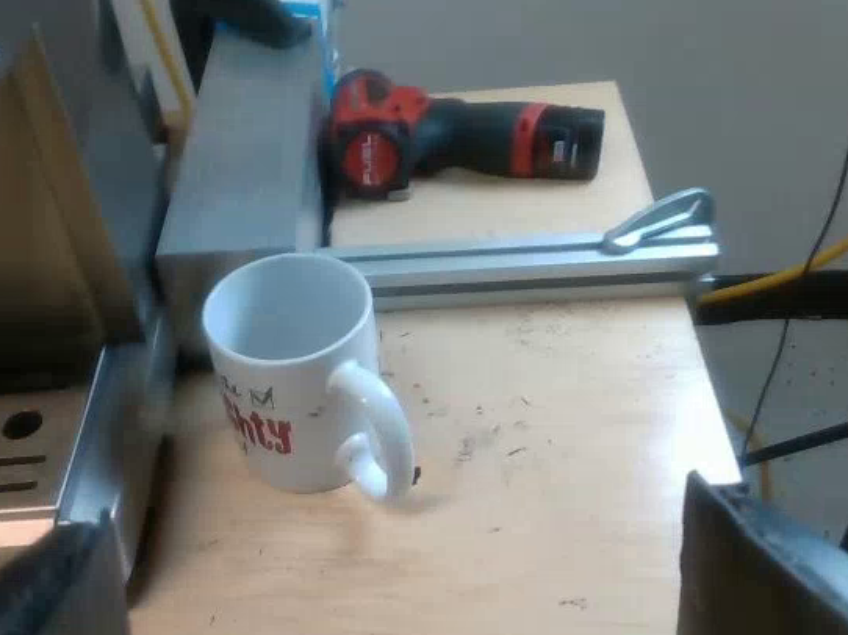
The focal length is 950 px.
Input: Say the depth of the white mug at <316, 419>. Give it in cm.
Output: approximately 44.8 cm
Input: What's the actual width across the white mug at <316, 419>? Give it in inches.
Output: approximately 3.0 in
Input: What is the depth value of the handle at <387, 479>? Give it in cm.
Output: approximately 44.7 cm
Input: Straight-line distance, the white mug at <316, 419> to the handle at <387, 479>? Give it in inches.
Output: approximately 1.7 in
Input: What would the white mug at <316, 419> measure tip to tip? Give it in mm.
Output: approximately 120 mm
